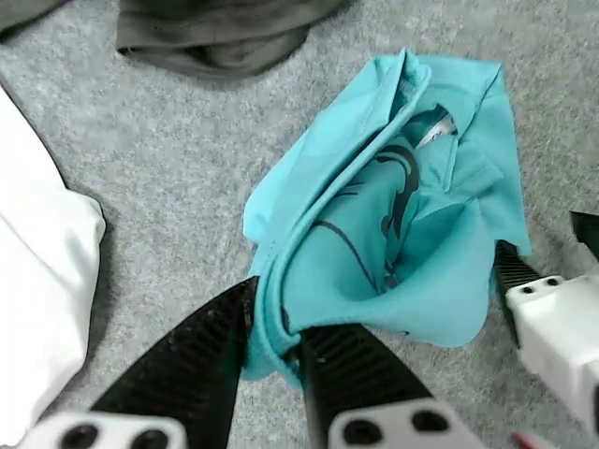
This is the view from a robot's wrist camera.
Find the distance between the spot at pixel (x=82, y=153) and the camera. Answer: Roughly 256 mm.
Give the 3D distance separating the spot at pixel (x=114, y=368) and the spot at pixel (x=478, y=60). Answer: Roughly 291 mm.
Find the distance between the spot at pixel (x=114, y=368) and the camera. Answer: The depth is 280 mm.
